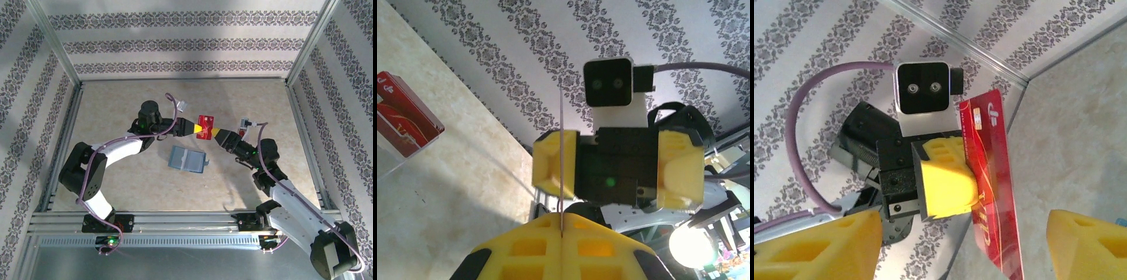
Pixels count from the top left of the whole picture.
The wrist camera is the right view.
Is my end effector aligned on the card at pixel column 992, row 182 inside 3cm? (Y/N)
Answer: Y
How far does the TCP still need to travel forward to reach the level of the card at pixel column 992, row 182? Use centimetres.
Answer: 2.7
